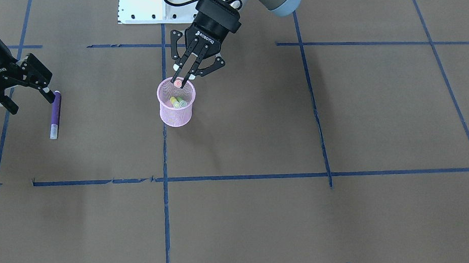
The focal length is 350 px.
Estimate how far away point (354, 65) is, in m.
1.000
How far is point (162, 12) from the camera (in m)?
1.007
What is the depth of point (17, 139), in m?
0.859
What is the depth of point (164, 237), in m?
0.781
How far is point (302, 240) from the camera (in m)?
0.787
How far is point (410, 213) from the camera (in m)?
0.820
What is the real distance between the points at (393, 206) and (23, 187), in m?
0.873
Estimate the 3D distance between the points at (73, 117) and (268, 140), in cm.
50.0
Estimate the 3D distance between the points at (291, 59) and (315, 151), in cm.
28.8
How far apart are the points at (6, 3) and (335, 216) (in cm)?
107.4
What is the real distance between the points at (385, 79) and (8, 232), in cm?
104.1
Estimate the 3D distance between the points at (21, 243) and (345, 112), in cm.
85.4
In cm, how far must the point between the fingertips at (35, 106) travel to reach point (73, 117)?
17.5
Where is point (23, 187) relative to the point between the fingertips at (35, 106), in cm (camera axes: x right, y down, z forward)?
-7.2, 17.9, 9.8
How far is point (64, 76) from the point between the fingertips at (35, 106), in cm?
24.6
